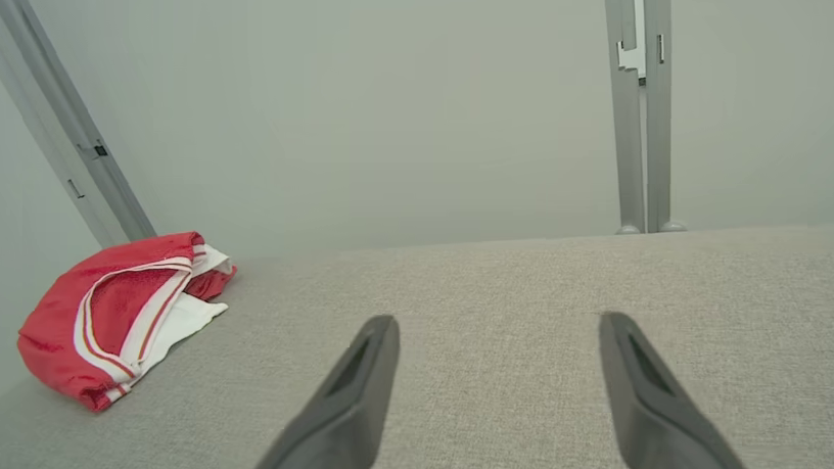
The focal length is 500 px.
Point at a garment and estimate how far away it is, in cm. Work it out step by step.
Pixel: (124, 303)
Edge pixels: (41, 380), (203, 240)
Span in the image = sqrt((203 - 41)^2 + (380 - 240)^2) = 214 px
True span ≈ 19.3 cm
Distance = focal length * true span / span in the image = 500 * 19.3 / 214 = 45.1 cm
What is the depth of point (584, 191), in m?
0.769
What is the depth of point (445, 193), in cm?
83.3
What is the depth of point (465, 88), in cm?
73.2
